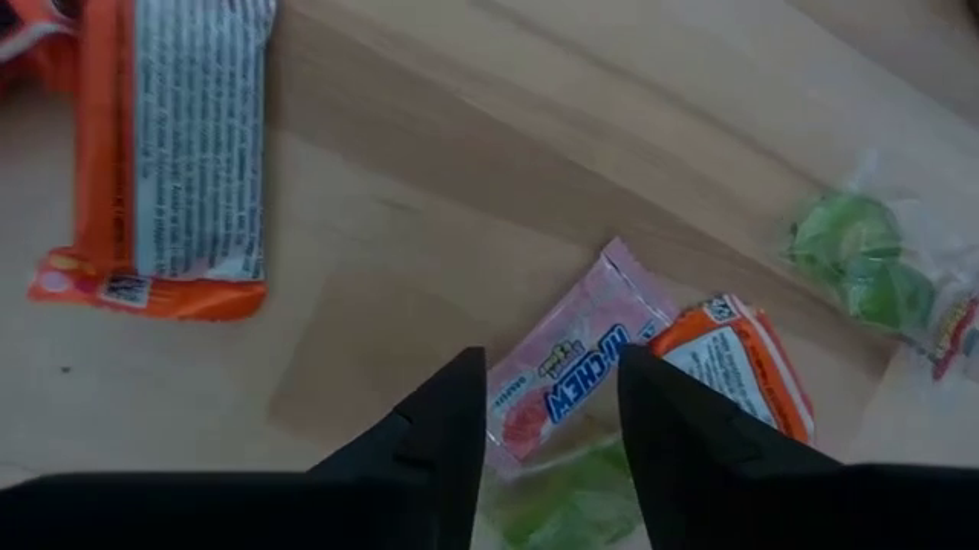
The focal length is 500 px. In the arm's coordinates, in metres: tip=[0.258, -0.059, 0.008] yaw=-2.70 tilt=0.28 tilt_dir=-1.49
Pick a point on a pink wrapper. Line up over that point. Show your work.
Pink wrapper: pixel (617, 310)
Where the gripper would land: (526, 341)
Gap right in the picture ≈ 0.024 m
Gap up in the picture ≈ 0.007 m
Picture right, in the arm's axes = (cos(yaw), sin(yaw)) = (cos(-2.70), sin(-2.70)) = (-0.904, -0.427)
Picture up, in the arm's axes = (-sin(yaw), cos(yaw)) = (0.427, -0.904)
Move = gap right × picture right + gap up × picture up = 0.024 × (-0.904, -0.427) + 0.007 × (0.427, -0.904) = (-0.019, -0.017) m
Target = tip + move = (0.258, -0.059) + (-0.019, -0.017) = (0.239, -0.076) m
Distance to move = √((-0.019)² + (-0.017)²) = 0.025 m
Already lined up (within 0.02 m)? 0.025 ≥ 0.02, so no
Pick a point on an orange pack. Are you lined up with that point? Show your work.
Orange pack: pixel (164, 257)
Where the gripper would land: (526, 341)
Gap right in the picture ≈ -0.079 m
Gap up in the picture ≈ 0.023 m
Picture right, in the arm's axes = (cos(yaw), sin(yaw)) = (cos(-2.70), sin(-2.70)) = (-0.904, -0.427)
Picture up, in the arm's axes = (-sin(yaw), cos(yaw)) = (0.427, -0.904)
Move = gap right × picture right + gap up × picture up = -0.079 × (-0.904, -0.427) + 0.023 × (0.427, -0.904) = (0.081, 0.013) m
Target = tip + move = (0.258, -0.059) + (0.081, 0.013) = (0.339, -0.046) m
Distance to move = √(0.081² + 0.013²) = 0.082 m
Lined up (within 0.02 m)? 0.082 ≥ 0.02, so no
